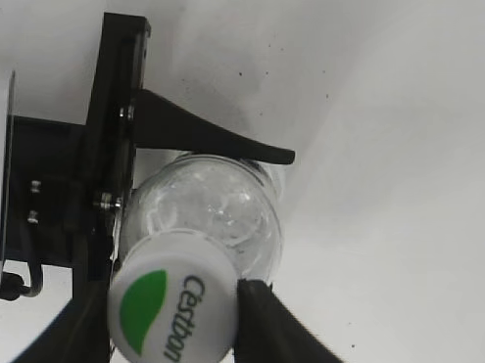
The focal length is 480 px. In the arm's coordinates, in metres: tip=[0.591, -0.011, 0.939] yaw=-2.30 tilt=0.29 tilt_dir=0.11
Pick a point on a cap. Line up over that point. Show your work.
Cap: pixel (173, 317)
Where the gripper would land: (173, 317)
Error right in the picture ≈ 0.002 m
Error up in the picture ≈ 0.004 m
Picture right, in the arm's axes = (cos(yaw), sin(yaw)) = (cos(-2.30), sin(-2.30)) = (-0.666, -0.746)
Picture up, in the arm's axes = (-sin(yaw), cos(yaw)) = (0.746, -0.666)
Move = error right × picture right + error up × picture up = 0.002 × (-0.666, -0.746) + 0.004 × (0.746, -0.666) = (0.002, -0.004) m
New position = tip + move = (0.591, -0.011) + (0.002, -0.004) = (0.593, -0.015) m
Distance to move = √(0.002² + (-0.004)²) = 0.004 m
Already lined up (within 0.02 m)? 0.004 < 0.02, so yes
